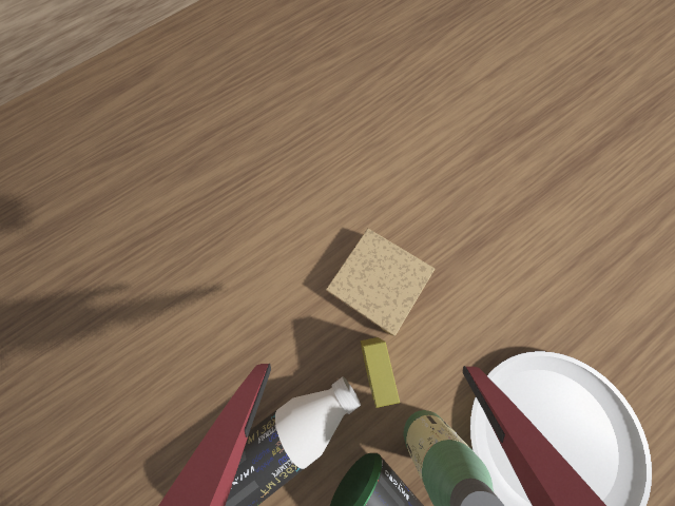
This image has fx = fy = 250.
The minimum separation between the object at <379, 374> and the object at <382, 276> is 1 centimetre.
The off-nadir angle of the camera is 15 degrees.
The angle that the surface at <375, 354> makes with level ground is 0 degrees.
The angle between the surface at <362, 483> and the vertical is 1 degree.
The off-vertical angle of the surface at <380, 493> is 51 degrees.
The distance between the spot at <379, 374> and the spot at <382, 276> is 10 centimetres.
